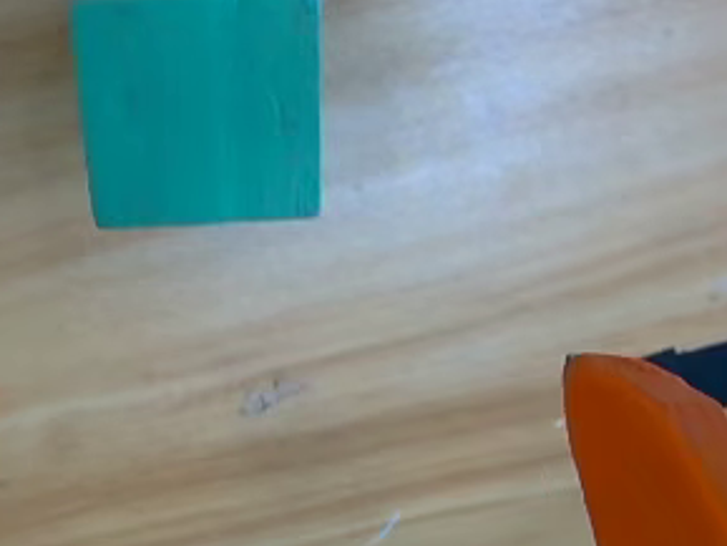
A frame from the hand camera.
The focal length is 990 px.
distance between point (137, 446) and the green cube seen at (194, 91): 110 mm
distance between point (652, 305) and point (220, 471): 112 mm
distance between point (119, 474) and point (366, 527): 67 mm
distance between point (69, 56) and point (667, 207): 134 mm
